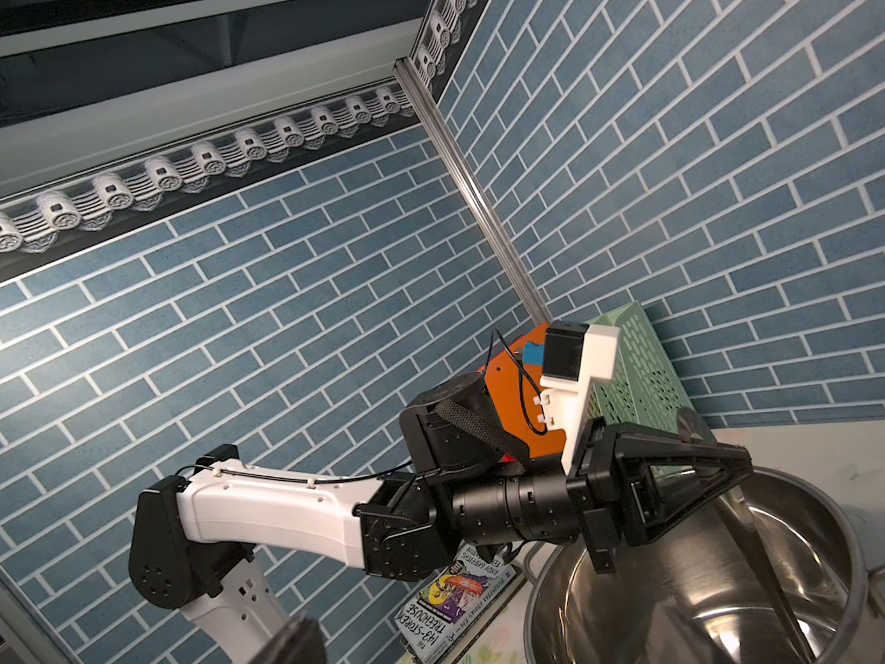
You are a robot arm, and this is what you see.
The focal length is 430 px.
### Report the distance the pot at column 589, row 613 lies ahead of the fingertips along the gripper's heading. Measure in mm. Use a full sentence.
Depth-wise, along the approach, the pot lies in front of the fingers by 238mm.

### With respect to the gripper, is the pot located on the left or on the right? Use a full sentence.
With respect to the fingers, the pot is located on the right.

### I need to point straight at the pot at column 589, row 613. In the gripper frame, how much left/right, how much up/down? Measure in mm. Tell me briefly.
Move the gripper 117mm right and 309mm down.

